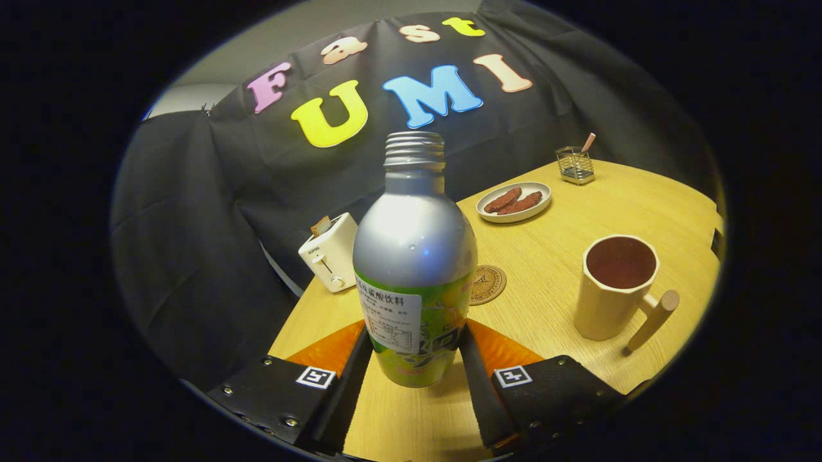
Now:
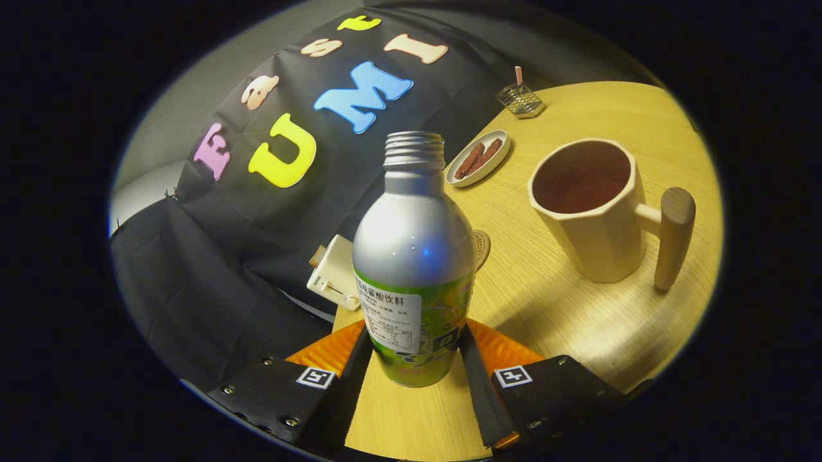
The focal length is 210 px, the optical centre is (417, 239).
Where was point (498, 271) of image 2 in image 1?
[507, 308]
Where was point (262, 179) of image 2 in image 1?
[299, 130]
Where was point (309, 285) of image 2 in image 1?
[302, 251]
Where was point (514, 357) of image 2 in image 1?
on the gripper
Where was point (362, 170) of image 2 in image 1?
hidden
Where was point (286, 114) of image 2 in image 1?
[354, 81]
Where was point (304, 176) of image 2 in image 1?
[340, 144]
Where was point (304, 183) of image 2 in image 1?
[336, 150]
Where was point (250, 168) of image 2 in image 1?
[293, 115]
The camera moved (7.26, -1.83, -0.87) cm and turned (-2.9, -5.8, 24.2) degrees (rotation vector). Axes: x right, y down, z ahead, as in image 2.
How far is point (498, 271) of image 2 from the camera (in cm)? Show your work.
Match in image 1: (507, 308)
Lens distortion: too large to triangulate
Depth by eye: about 27.5 cm
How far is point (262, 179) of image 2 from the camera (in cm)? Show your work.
Match in image 1: (299, 130)
Lens distortion: too large to triangulate
Depth by eye: about 64.3 cm
